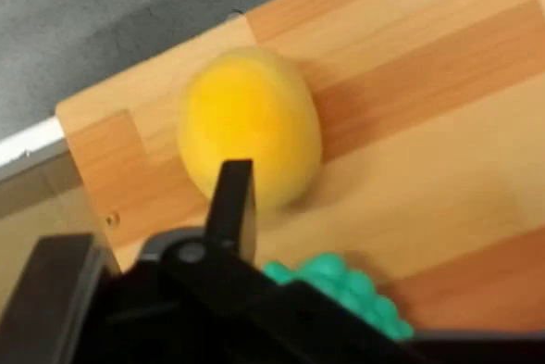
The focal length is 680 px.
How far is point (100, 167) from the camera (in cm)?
32.5
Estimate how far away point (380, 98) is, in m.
0.298
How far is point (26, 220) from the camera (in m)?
0.432
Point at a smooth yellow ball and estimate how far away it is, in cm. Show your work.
Position in the image: (248, 110)
Endpoints: (179, 128), (319, 128)
Size in the image = 319 - 179 = 140 px
Real size ≈ 5.8 cm
Distance = focal length × real size / size in the image = 680 × 5.8 / 140 = 28.2 cm
